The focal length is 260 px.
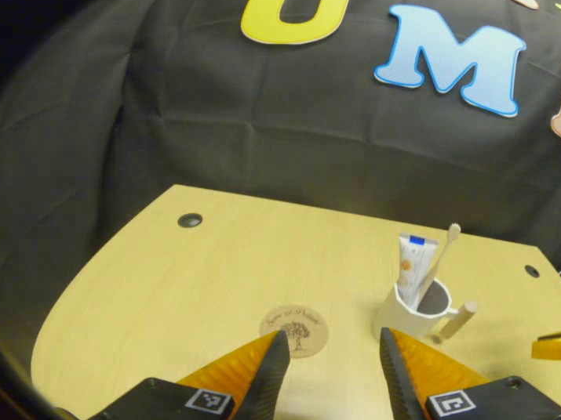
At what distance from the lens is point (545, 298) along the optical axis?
0.956 feet

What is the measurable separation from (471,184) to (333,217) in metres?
0.38

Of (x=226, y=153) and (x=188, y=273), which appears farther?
(x=226, y=153)

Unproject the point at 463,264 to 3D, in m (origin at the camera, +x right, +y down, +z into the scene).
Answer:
(0.381, 0.130, 0.415)

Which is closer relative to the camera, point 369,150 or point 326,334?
point 326,334

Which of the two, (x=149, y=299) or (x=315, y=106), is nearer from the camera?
(x=149, y=299)

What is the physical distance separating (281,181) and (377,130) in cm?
30.9

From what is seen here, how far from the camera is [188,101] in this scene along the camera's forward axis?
68.5cm

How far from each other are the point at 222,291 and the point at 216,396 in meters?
0.34

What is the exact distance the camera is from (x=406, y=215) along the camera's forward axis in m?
0.61

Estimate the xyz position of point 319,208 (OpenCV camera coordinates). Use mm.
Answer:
(102, -4, 648)

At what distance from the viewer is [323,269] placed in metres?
0.45

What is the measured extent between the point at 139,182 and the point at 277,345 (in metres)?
0.96

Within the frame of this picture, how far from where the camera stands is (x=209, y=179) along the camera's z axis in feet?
2.58

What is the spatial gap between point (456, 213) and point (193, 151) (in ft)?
2.66

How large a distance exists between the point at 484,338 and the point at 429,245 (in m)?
0.23

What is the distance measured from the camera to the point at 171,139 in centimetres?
76.0

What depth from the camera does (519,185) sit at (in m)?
0.45

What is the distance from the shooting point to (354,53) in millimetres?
491

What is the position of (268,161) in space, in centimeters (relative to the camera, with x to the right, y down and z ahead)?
(-3.7, -15.4, 70.1)

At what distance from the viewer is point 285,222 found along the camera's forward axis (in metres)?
0.58
